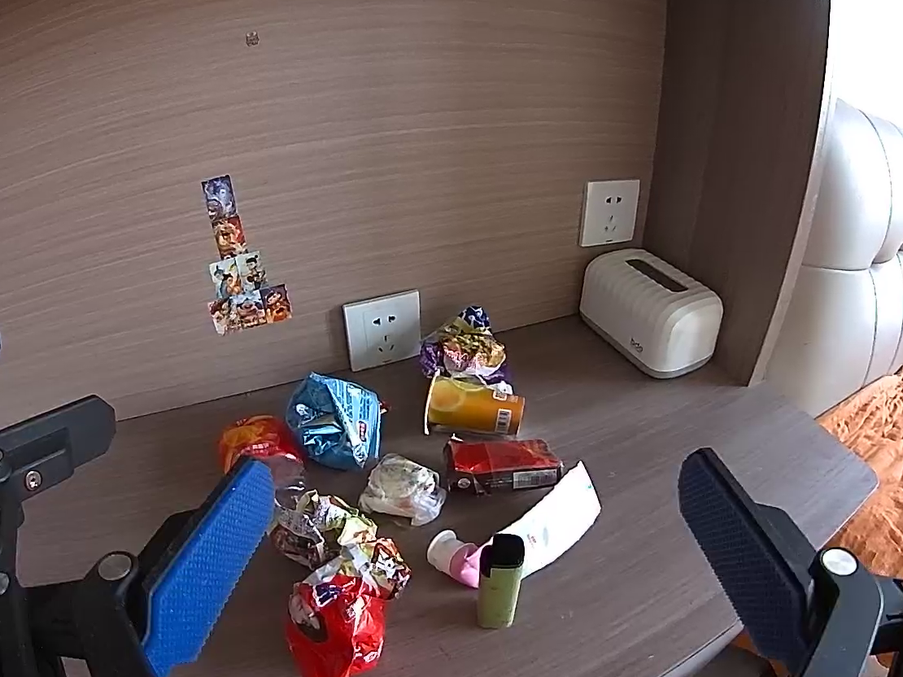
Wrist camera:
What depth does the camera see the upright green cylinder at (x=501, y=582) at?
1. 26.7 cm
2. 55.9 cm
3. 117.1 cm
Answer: 1.
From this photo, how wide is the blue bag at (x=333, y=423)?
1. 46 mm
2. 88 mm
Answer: 2.
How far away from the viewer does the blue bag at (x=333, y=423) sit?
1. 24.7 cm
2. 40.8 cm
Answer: 2.
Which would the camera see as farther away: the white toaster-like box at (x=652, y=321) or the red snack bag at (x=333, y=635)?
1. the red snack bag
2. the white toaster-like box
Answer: 2.
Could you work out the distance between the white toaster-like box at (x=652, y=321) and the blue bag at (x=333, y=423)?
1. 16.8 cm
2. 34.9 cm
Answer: 2.
